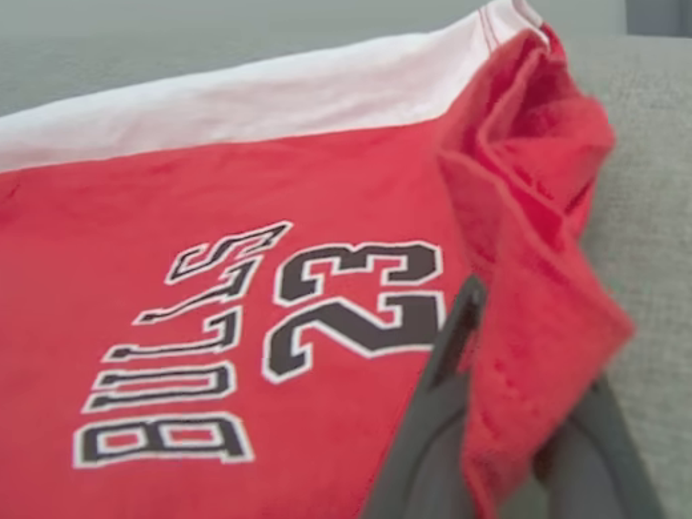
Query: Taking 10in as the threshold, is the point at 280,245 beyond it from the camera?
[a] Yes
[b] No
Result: [b]
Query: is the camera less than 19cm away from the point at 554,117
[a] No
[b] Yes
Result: [b]
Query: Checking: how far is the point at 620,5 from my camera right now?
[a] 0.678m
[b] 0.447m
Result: [b]
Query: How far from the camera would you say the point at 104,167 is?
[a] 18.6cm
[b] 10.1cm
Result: [a]
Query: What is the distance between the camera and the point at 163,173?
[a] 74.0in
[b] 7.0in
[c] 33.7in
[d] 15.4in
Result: [b]
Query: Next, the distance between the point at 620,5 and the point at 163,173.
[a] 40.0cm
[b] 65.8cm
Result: [a]
